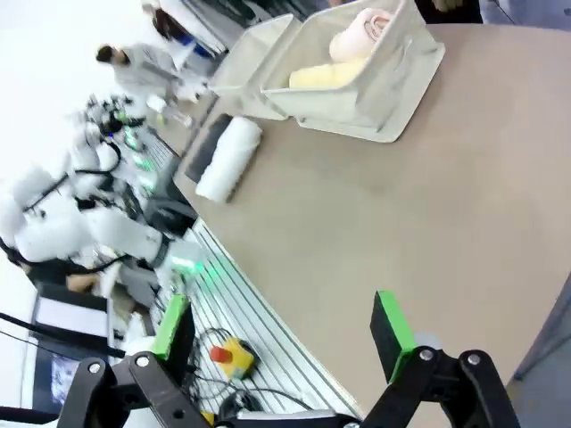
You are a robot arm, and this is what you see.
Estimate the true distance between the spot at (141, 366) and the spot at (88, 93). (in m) Around 4.568 m.
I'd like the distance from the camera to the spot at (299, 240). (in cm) 53.7 cm.
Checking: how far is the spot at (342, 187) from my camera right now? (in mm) Its depth is about 509 mm.
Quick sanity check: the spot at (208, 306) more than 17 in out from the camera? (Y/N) Y.
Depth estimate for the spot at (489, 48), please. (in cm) Around 37.8 cm.
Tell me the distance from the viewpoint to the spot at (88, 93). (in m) That's 3.452 m.
